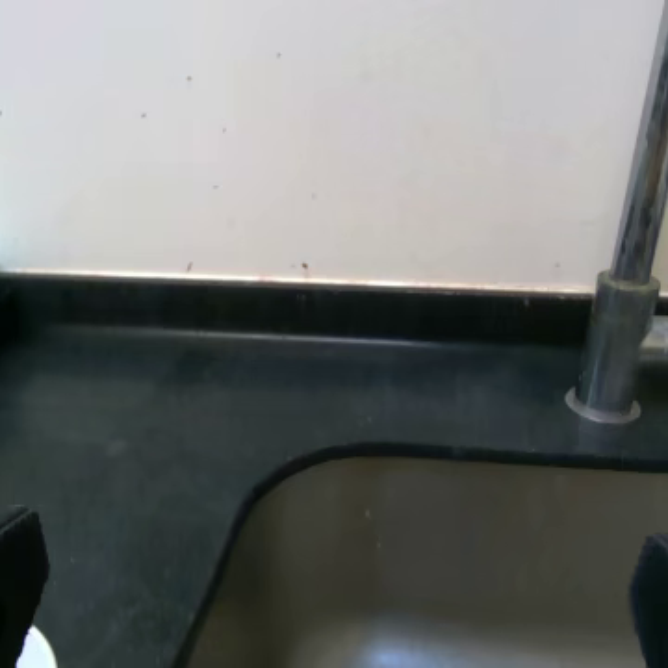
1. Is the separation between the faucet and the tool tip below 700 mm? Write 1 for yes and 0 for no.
1
